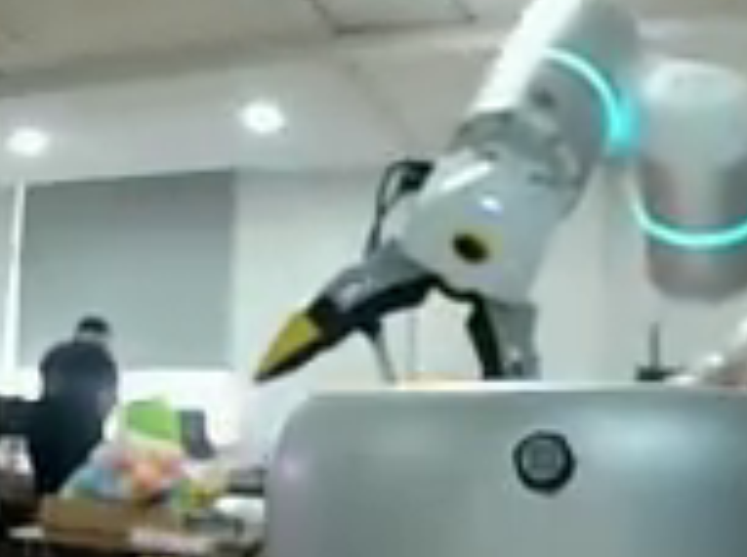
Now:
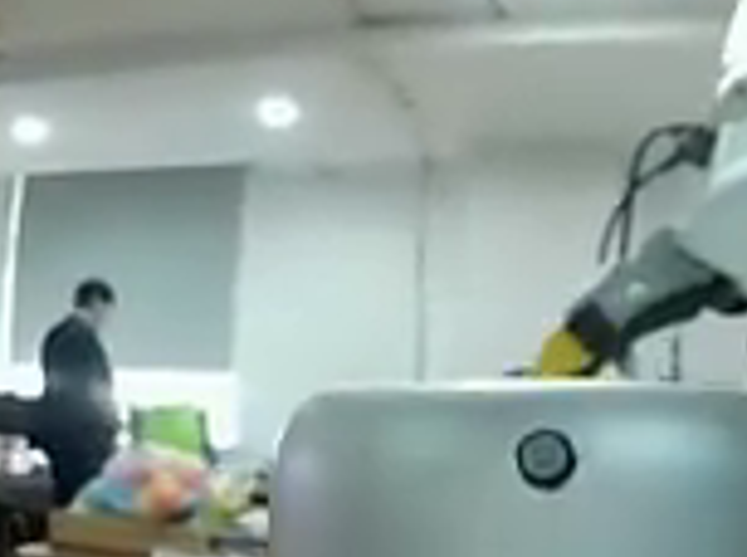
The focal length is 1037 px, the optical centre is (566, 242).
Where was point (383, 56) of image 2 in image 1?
[359, 62]
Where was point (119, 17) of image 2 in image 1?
[106, 33]
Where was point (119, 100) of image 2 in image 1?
[111, 111]
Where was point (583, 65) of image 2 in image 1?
hidden
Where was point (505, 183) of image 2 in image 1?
hidden
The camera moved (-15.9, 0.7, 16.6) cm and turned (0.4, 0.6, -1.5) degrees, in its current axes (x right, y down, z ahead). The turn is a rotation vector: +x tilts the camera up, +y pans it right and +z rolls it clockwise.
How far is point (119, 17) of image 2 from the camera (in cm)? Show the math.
In image 1: (106, 33)
Lens distortion: too large to triangulate
Depth: about 387.8 cm
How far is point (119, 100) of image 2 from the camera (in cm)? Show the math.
In image 1: (111, 111)
Lens distortion: too large to triangulate
Depth: about 442.6 cm
